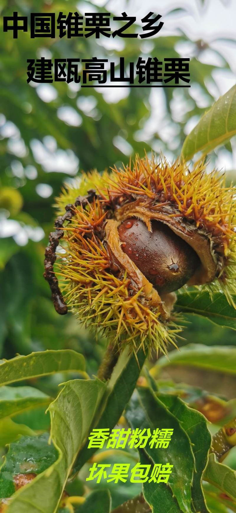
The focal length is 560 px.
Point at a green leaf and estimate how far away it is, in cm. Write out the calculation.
Location: (116, 397)
Endpoints: (75, 472), (139, 351)
Apparent size = sqrt((139 - 75)**2 + (472 - 351)**2) = 137 px
True size ~ 3.6 cm
Depth = focal length * true size / apparent size = 560 * 3.6 / 137 = 14.7 cm
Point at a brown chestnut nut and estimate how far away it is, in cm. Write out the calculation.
Location: (158, 253)
Endpoints: (122, 222), (189, 279)
Apparent size = sqrt((189 - 122)**2 + (279 - 222)**2) = 88 px
True size ~ 2.2 cm
Depth = focal length * true size / apparent size = 560 * 2.2 / 88 = 14.0 cm
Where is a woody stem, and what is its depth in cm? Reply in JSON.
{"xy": [108, 363], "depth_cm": 15.1}
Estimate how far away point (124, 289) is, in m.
0.13
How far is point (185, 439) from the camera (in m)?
0.14
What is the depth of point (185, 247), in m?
0.14
